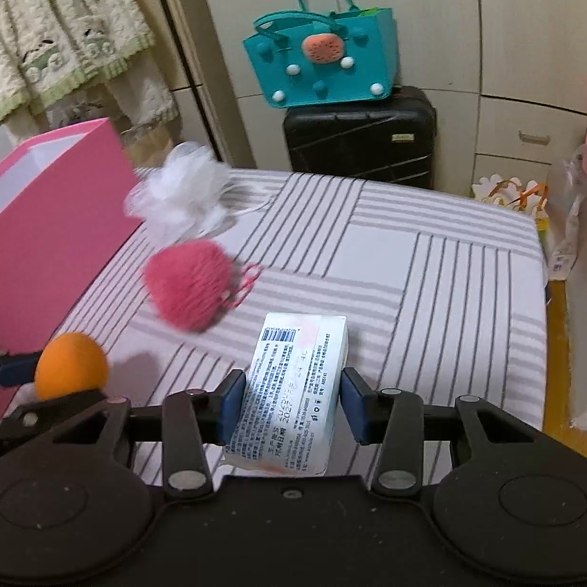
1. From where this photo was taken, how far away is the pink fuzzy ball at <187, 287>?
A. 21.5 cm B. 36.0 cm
A
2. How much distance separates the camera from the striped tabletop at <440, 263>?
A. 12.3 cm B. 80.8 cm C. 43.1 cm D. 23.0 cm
D
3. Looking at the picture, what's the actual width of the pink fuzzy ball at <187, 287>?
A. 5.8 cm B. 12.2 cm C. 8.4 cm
A
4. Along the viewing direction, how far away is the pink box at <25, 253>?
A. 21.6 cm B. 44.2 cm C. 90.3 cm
A
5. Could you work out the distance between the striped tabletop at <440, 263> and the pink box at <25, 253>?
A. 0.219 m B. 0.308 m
B
